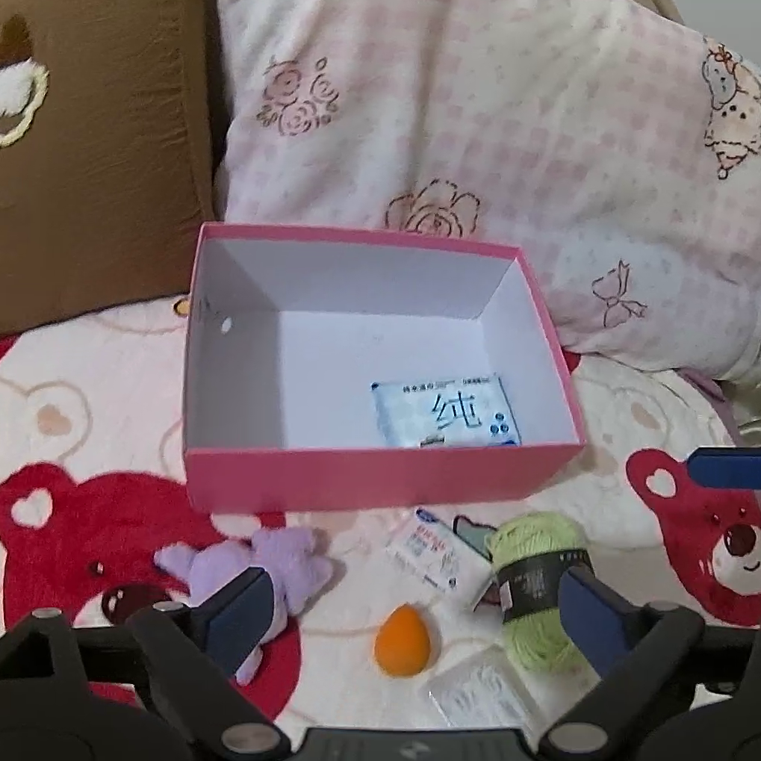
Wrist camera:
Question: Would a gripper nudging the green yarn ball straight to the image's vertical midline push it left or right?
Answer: left

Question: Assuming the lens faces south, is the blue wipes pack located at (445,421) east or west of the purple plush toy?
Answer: west

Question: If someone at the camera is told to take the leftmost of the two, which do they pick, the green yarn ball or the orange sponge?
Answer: the orange sponge

